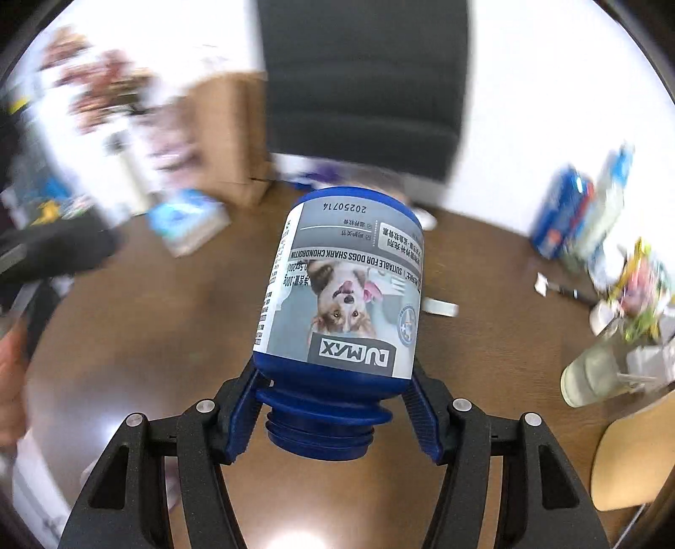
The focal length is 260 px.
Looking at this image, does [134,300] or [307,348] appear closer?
[307,348]

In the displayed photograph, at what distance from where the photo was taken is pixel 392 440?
209 mm

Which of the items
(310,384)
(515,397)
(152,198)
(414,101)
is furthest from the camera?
(152,198)

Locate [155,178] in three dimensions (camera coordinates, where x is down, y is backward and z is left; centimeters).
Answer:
(-28.1, -51.6, 46.8)

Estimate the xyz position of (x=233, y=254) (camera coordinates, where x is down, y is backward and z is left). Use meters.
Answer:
(-0.048, -0.369, 0.152)

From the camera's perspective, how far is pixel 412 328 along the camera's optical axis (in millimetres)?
96

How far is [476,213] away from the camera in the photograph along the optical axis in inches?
15.61

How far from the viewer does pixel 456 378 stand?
0.24 meters

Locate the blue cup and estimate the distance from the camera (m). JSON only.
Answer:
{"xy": [342, 296], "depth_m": 0.087}

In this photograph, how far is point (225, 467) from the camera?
19.7 cm

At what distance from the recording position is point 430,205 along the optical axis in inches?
16.15

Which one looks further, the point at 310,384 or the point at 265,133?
the point at 265,133

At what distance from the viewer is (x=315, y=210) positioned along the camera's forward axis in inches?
4.01

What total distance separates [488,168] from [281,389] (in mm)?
420

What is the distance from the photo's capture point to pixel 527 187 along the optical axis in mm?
312

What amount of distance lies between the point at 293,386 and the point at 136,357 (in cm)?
32.7

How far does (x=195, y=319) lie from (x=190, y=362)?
0.06 meters

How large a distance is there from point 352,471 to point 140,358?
301 mm
